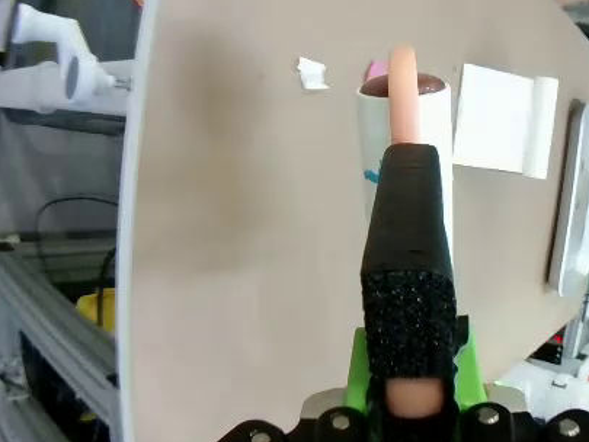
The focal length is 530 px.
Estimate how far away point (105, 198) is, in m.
1.060
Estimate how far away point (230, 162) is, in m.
0.303
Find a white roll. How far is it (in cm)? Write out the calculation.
Pixel: (540, 133)
Edge pixels: (535, 178), (546, 77)
Span in the image = √((546 - 535)² + (178 - 77)²) = 102 px
Real span ≈ 10.8 cm
Distance from the camera = focal length · real span / span in the image = 530 · 10.8 / 102 = 56.1 cm
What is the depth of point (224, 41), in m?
0.284
